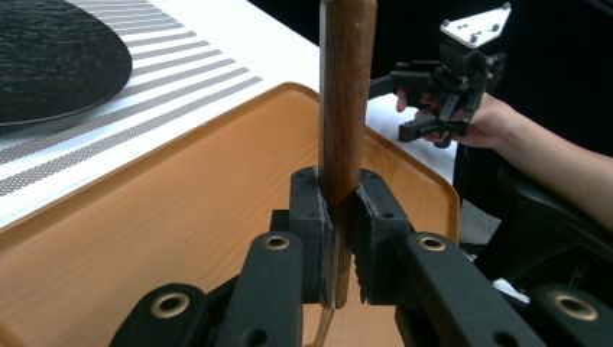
Measure how much further back point (547, 219) is relative to the tray at (179, 217). -> 20.2 centimetres
Estimate the distance from the camera to point (233, 60). -> 42.5 centimetres
Looking at this photo, what's the depth of the handle at (346, 109)? -> 8.0 centimetres
